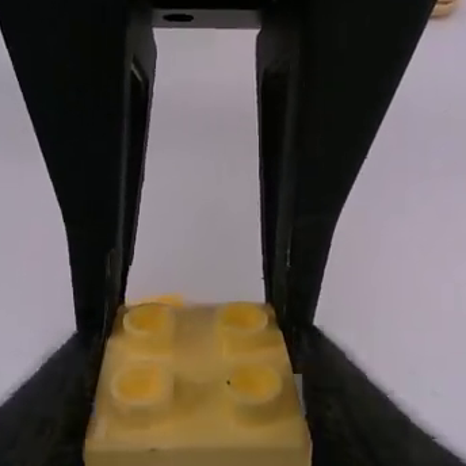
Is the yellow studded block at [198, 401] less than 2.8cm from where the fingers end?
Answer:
Yes
